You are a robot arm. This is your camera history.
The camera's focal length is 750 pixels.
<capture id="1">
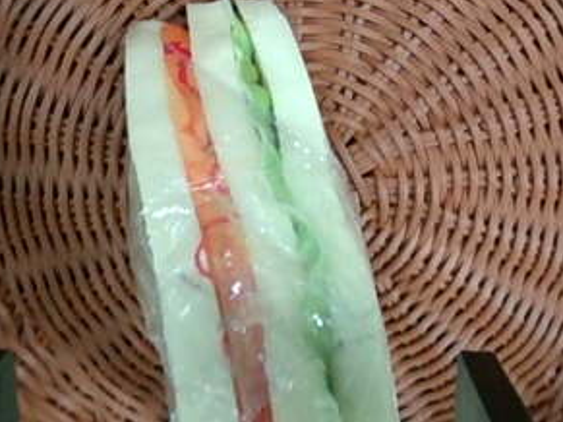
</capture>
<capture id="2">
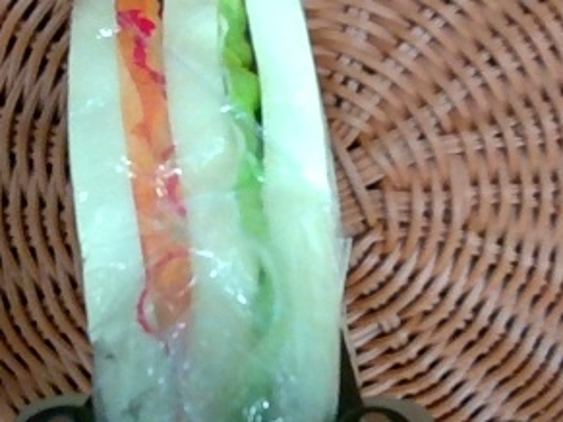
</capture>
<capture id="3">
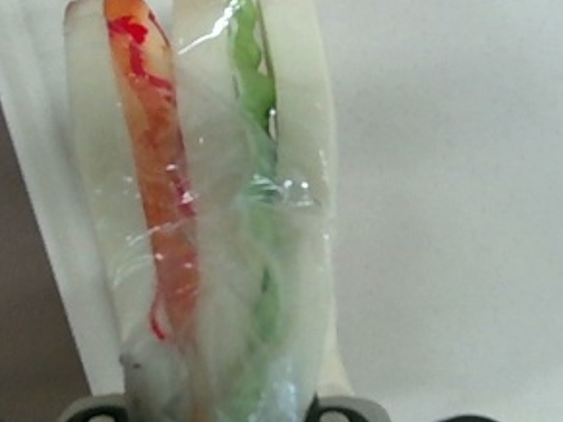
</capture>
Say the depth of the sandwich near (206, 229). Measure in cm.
13.4
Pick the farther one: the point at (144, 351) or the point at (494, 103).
point at (494, 103)
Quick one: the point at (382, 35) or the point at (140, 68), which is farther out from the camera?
point at (382, 35)
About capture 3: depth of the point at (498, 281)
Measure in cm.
24.6
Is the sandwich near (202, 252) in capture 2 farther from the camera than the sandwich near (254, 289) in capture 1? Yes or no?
No.
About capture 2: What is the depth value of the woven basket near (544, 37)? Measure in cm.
18.5
